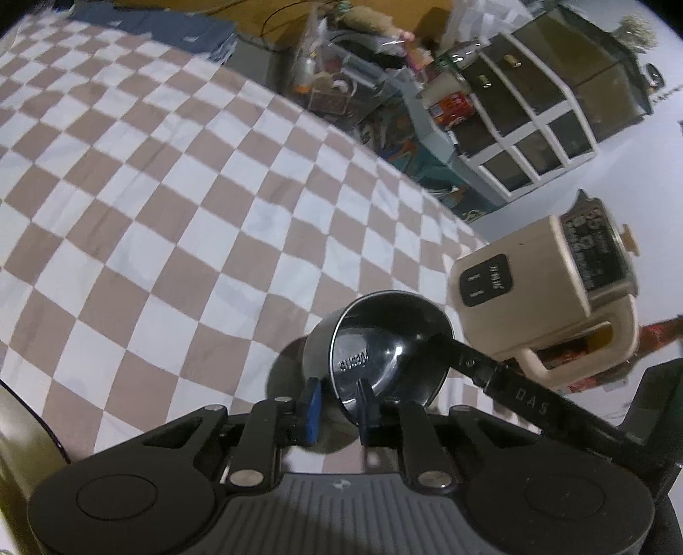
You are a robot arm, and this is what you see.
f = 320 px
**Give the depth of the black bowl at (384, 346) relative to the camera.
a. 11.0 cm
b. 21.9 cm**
b.

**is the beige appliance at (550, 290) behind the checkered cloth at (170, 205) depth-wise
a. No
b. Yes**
b.

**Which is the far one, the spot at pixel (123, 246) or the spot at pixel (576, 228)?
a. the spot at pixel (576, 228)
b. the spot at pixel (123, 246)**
a.

